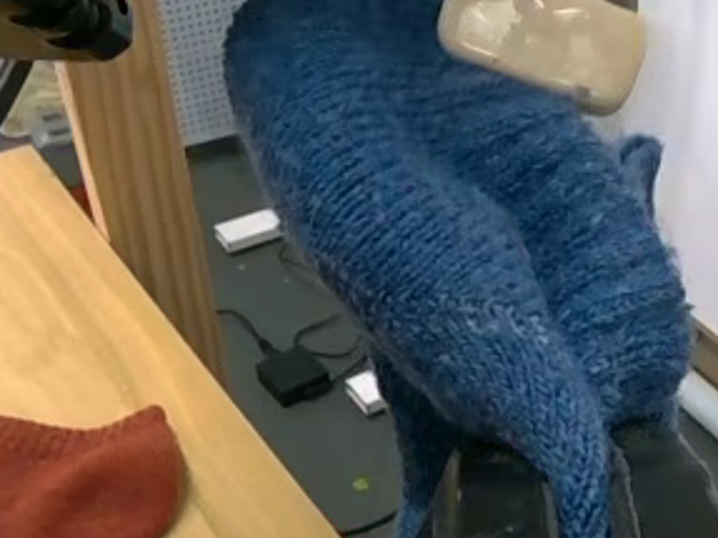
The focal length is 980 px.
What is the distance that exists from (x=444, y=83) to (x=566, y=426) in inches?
1.70

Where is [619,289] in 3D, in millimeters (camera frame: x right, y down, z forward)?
(26, 2, 95)

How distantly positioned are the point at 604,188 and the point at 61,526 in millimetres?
271

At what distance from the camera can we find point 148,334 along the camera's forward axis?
1.385 ft

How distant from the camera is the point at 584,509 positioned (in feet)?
0.238

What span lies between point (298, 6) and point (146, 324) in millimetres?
334

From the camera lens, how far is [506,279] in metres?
0.090

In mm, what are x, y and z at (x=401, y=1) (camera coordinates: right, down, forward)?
(5, -30, 110)

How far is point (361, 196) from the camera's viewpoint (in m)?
0.096

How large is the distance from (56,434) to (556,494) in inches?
12.44

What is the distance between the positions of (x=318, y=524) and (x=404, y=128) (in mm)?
250

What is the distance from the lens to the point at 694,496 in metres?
0.074

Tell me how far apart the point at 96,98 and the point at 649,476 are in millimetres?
421

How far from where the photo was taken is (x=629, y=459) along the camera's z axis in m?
0.080

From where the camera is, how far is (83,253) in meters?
0.476

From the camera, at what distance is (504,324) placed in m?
0.086

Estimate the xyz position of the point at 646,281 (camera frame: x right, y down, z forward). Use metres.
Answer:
(0.029, 0.001, 0.096)

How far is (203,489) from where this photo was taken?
0.345 metres
